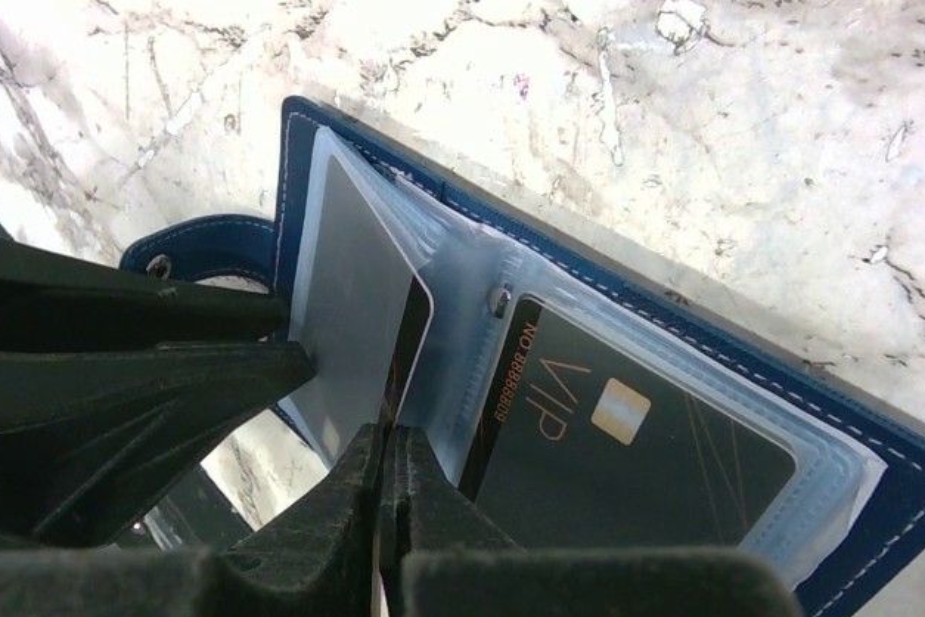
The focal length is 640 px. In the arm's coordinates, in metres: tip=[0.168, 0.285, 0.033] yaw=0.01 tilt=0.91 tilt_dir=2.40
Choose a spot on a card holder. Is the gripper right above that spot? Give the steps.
Card holder: at (919, 480)
Spot straight below the gripper: (451, 410)
Offset right in the picture ≈ 0.096 m
Offset up in the picture ≈ 0.018 m (measured in the arm's xy plane; from this camera angle, the point appears below the landing spot)
Picture right, in the arm's axes = (cos(yaw), sin(yaw)) = (cos(0.01), sin(0.01)) = (1.000, 0.010)
Picture up, in the arm's axes = (-sin(yaw), cos(yaw)) = (-0.010, 1.000)
Move = offset right · picture right + offset up · picture up = 0.096 · (1.000, 0.010) + 0.018 · (-0.010, 1.000) = (0.096, 0.019) m
Goal = tip + move = (0.168, 0.285) + (0.096, 0.019) = (0.264, 0.304) m
Length of the move = √(0.096² + 0.019²) = 0.098 m
Lined up (within 0.02 m)? 0.098 ≥ 0.02, so no
